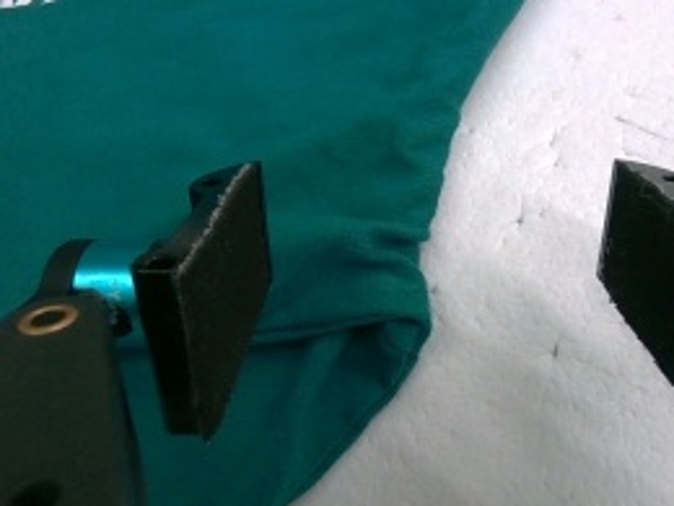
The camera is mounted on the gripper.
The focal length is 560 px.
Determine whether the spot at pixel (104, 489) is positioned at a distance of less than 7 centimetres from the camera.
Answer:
yes
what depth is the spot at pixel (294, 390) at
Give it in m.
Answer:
Looks like 0.118 metres.
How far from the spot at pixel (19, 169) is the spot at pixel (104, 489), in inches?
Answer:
Around 5.1 inches, point to point.
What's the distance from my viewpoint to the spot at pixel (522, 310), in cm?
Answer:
The spot at pixel (522, 310) sits about 12.3 centimetres away.
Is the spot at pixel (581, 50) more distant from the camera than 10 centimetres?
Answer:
yes
